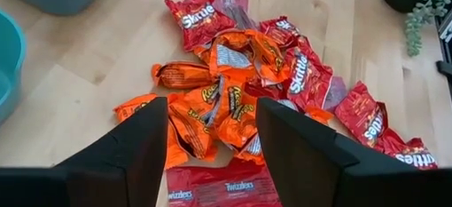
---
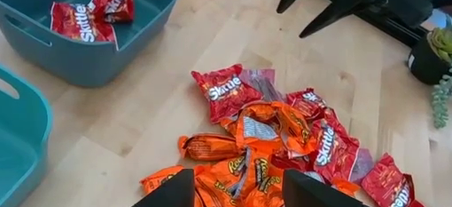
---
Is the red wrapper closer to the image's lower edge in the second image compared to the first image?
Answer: Yes.
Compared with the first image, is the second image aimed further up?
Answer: Yes.
